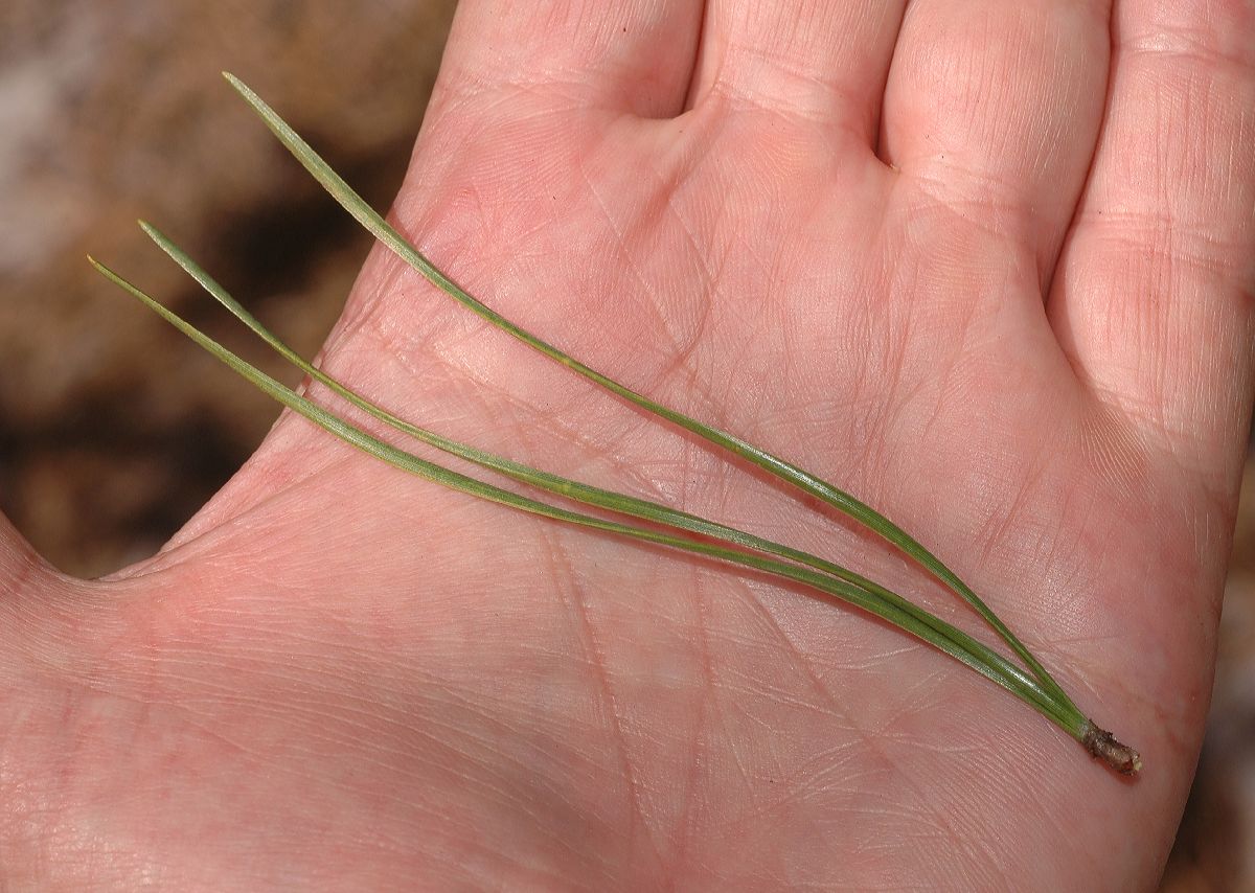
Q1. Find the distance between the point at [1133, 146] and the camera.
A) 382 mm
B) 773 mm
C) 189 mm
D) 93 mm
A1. C)

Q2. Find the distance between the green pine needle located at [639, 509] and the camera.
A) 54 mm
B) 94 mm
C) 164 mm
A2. C)

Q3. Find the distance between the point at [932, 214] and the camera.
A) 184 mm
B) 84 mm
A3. A)

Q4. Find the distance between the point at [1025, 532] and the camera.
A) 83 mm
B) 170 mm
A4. B)

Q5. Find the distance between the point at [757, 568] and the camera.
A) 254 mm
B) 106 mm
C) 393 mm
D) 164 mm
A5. D)

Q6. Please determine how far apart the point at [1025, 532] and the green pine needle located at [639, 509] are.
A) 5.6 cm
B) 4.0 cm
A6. B)

